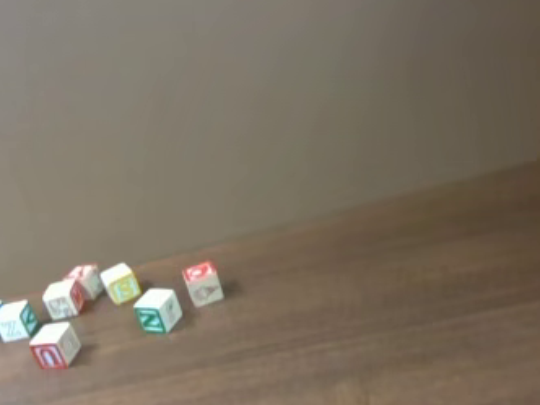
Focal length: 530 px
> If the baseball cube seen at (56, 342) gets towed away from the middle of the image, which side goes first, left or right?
left
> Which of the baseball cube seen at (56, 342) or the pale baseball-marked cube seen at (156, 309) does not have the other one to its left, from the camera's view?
the baseball cube
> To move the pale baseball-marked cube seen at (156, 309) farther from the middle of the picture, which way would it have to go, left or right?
left
